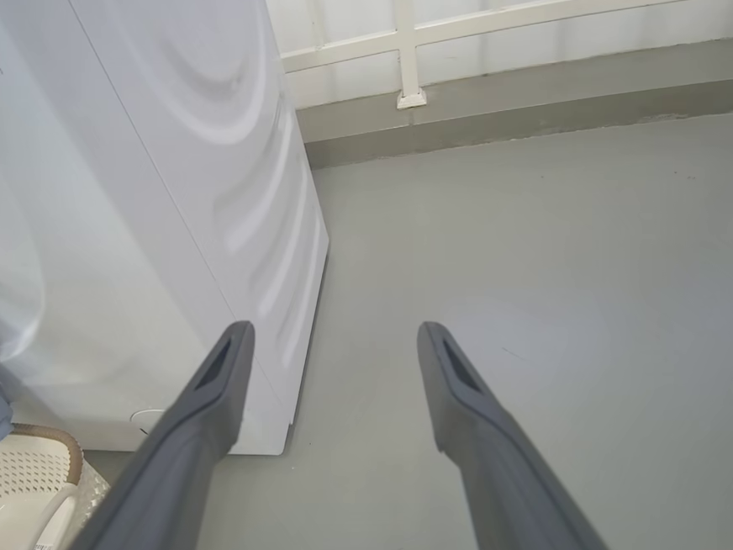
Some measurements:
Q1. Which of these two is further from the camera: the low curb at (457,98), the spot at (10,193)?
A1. The low curb at (457,98).

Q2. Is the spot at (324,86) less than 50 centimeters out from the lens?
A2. No.

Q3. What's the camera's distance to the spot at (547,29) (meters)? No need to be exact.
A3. Approximately 0.90 meters.

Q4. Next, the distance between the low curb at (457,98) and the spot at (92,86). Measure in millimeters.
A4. Approximately 836 millimeters.

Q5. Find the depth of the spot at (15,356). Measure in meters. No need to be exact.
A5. Approximately 0.34 meters.

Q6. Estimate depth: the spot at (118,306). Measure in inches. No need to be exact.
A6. Approximately 11 inches.

